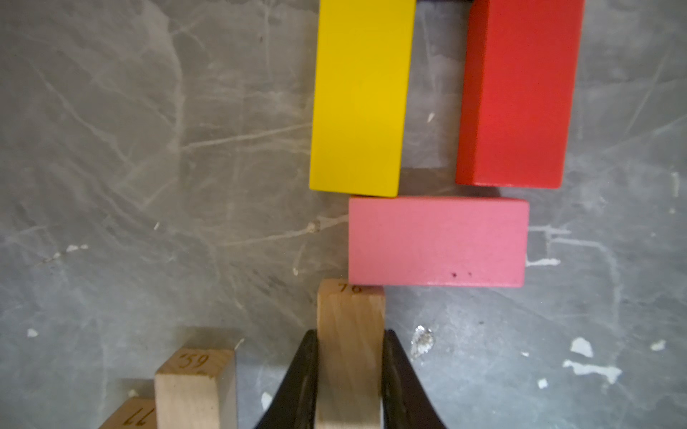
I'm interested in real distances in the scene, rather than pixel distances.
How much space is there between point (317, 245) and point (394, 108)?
0.06 meters

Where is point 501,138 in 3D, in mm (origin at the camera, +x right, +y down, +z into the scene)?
(51, -21, 78)

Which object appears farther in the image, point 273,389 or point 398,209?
point 273,389

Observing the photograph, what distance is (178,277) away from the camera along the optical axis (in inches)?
3.95

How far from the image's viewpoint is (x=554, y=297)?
9.7cm

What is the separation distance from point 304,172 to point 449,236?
5.7 cm

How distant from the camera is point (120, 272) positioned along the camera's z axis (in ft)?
0.33

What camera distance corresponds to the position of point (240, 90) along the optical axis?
0.09 m

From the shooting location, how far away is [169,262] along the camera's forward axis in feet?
0.33

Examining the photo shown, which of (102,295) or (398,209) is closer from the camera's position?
(398,209)

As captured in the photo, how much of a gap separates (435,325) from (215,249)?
0.313ft

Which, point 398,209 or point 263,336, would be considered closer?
point 398,209

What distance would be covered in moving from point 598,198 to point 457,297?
6.5 cm

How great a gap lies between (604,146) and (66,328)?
0.23m

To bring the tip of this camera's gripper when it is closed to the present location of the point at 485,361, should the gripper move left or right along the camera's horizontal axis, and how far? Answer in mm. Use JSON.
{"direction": "right", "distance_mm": 59}

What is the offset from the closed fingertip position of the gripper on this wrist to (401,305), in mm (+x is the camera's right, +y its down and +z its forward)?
(23, -13, 4)

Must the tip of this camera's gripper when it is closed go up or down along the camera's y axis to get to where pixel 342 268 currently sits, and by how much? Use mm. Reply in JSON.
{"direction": "up", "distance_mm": 27}

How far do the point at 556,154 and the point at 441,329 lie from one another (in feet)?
0.24

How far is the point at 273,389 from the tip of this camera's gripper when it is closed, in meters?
0.04

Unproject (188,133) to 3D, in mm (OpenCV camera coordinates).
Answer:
(-61, -27, 94)

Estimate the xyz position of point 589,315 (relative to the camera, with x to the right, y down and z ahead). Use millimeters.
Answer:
(99, 41, 98)

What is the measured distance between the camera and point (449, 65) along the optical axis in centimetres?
8.9

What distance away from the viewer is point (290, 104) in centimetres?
9.2

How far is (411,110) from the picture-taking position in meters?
0.09

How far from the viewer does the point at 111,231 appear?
99mm
